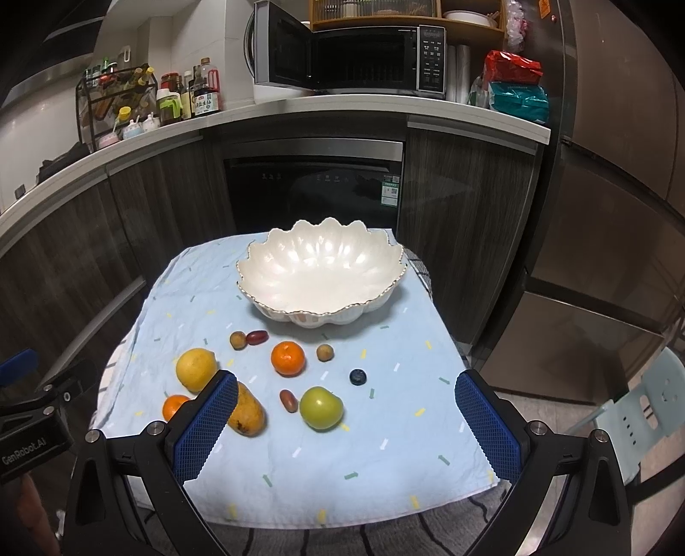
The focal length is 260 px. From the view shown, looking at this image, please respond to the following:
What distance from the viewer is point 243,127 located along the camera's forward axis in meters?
0.637

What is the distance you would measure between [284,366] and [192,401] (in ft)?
0.807

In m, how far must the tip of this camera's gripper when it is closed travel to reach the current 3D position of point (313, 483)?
0.189

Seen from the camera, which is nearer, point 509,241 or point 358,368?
point 358,368

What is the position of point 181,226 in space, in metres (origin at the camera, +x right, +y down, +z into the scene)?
(-0.526, -0.217, 0.706)

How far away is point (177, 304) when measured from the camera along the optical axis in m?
0.434

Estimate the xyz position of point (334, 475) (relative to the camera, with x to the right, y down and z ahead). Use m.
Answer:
(-0.013, 0.190, 0.231)

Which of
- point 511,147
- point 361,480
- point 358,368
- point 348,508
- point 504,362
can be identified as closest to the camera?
point 348,508

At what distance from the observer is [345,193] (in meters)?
0.681

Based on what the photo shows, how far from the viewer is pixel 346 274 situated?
497mm

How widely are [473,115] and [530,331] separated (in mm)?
553

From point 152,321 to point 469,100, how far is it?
107.4 cm

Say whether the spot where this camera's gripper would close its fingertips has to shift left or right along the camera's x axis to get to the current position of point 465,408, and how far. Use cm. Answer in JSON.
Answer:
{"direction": "right", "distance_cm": 4.8}

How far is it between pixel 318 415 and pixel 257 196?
741mm

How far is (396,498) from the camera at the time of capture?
207 mm

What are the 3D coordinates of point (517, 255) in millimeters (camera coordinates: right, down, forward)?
(461, -105, 604)

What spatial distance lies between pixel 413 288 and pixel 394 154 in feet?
1.123

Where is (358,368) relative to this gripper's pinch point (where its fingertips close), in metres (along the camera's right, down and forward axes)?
(0.015, 0.063, 0.213)

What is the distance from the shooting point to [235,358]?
354 mm

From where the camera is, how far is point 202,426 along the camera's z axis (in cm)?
7.3

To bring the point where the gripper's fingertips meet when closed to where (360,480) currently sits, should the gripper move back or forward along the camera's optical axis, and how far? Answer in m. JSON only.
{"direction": "forward", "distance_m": 0.097}

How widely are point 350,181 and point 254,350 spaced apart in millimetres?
499

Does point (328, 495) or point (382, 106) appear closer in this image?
point (328, 495)

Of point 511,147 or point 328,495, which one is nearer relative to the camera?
point 328,495

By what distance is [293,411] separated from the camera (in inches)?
11.37

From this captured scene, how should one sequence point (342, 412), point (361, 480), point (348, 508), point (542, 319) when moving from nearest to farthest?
1. point (348, 508)
2. point (361, 480)
3. point (342, 412)
4. point (542, 319)

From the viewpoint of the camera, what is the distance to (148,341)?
36.2 cm
